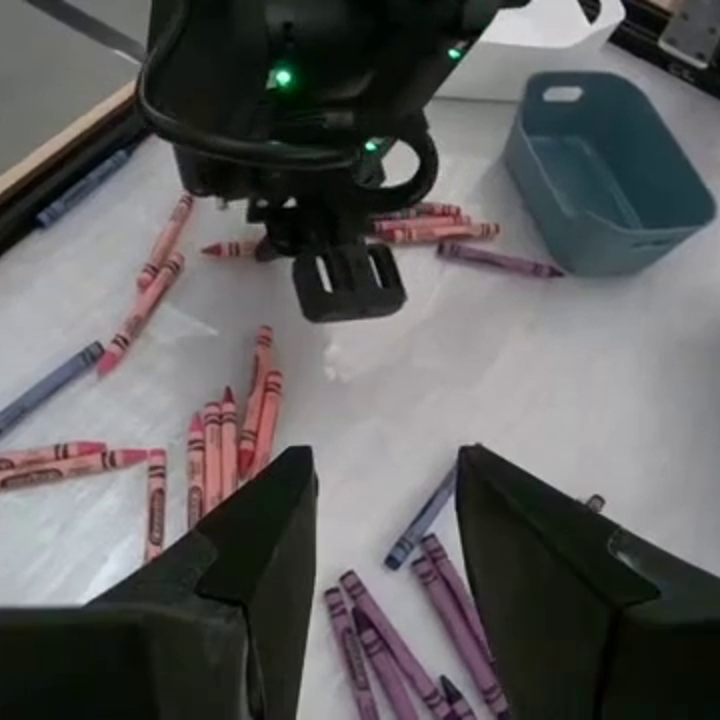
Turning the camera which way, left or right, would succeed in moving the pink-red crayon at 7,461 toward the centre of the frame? Left
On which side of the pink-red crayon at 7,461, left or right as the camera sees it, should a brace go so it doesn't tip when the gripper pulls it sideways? Right
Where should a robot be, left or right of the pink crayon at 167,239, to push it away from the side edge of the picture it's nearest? Left
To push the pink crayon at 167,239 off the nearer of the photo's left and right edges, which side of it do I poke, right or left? Right
